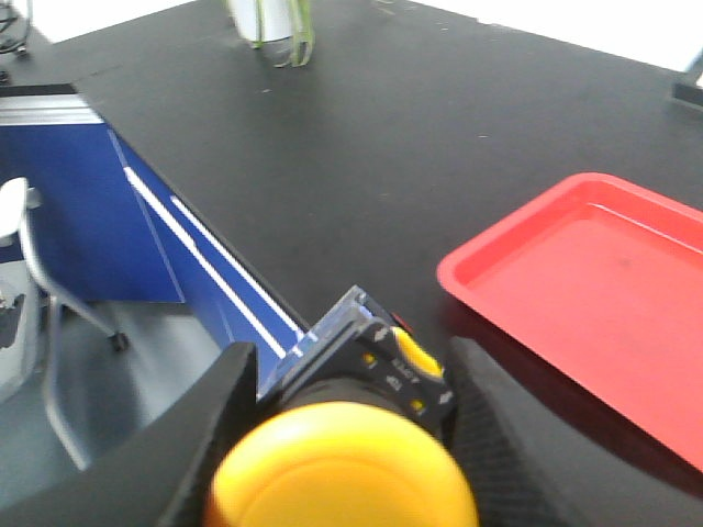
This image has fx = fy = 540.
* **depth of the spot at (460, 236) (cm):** 62.6
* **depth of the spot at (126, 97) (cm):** 103.1
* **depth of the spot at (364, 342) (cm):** 11.0
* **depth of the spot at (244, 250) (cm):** 65.2
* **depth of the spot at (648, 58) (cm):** 90.3
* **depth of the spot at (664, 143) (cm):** 72.7
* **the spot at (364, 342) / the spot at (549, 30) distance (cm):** 106.8
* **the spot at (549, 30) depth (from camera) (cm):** 102.0
